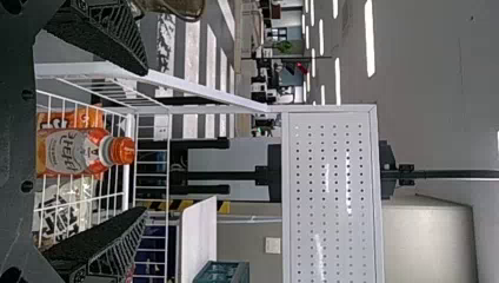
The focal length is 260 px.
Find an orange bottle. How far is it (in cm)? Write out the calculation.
Position in the image: (78, 152)
Edges: (85, 129), (86, 175)
Size in pixels = sqrt((86 - 85)^2 + (175 - 129)^2) = 46 px
Physical size: about 6.1 cm
Depth = focal length * physical size / size in pixels = 260 * 6.1 / 46 = 34.5 cm
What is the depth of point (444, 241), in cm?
190.9
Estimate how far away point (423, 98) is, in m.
2.62
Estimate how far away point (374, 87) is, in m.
3.86
